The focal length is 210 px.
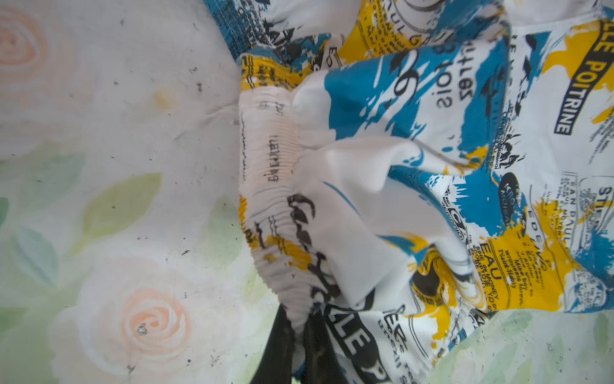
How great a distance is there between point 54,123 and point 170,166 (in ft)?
0.218

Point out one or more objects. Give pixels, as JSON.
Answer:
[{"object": "printed garment", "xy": [415, 159]}]

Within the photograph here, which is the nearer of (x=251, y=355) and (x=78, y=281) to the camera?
(x=78, y=281)

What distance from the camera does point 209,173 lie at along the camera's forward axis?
0.148 metres

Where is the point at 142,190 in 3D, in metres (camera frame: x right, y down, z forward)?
(-0.101, 0.003, 0.139)

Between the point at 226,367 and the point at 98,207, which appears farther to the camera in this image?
the point at 226,367

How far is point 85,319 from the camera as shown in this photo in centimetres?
13.5

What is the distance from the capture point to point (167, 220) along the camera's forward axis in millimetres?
143

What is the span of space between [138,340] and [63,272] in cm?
6.0

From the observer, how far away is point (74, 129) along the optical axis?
13.0 centimetres

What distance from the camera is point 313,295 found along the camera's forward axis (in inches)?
3.16

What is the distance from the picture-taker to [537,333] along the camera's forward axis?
0.226 meters

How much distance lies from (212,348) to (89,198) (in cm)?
12.3

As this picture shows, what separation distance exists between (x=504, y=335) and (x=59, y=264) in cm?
37.4

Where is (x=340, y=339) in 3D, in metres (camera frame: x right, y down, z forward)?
(0.017, 0.060, 0.089)

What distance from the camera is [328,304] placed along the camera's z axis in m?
0.089

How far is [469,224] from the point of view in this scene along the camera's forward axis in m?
0.164

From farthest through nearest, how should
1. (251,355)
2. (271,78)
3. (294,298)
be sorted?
(251,355) → (271,78) → (294,298)
